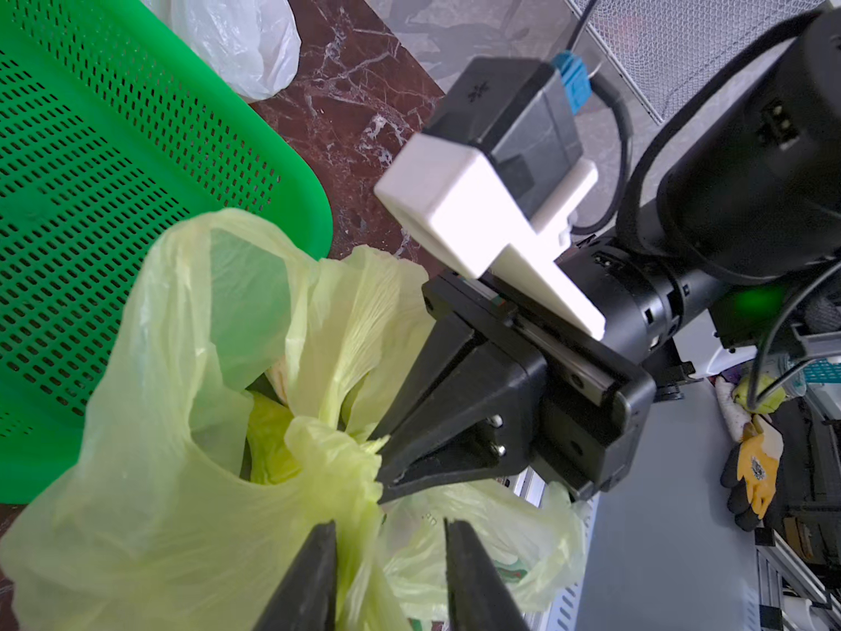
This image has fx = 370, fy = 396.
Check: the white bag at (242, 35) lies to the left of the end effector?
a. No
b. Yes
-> b
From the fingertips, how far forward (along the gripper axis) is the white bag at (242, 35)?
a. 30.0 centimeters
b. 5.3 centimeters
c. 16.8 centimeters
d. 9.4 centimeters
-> a
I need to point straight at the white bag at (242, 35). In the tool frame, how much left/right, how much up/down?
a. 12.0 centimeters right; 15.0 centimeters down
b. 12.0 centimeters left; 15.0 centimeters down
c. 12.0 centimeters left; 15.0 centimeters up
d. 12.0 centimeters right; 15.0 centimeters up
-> c
